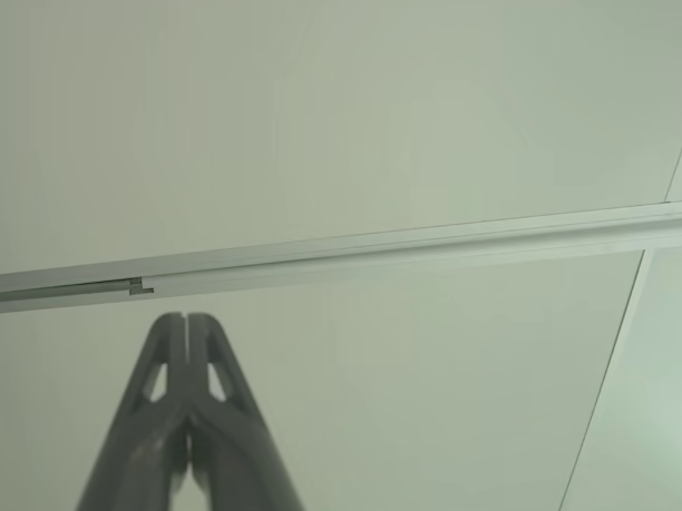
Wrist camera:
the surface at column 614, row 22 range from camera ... 31.2 in
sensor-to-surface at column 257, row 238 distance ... 29.9 in
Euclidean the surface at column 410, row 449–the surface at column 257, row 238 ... 20.1 in
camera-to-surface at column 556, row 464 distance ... 45.0 in
